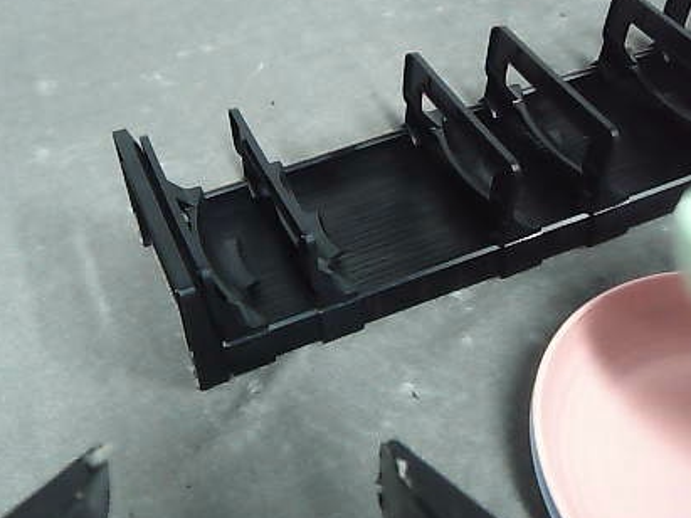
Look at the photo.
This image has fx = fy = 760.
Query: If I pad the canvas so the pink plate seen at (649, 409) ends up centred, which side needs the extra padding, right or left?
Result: Right
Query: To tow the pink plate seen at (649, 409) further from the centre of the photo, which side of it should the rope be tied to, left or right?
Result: Right
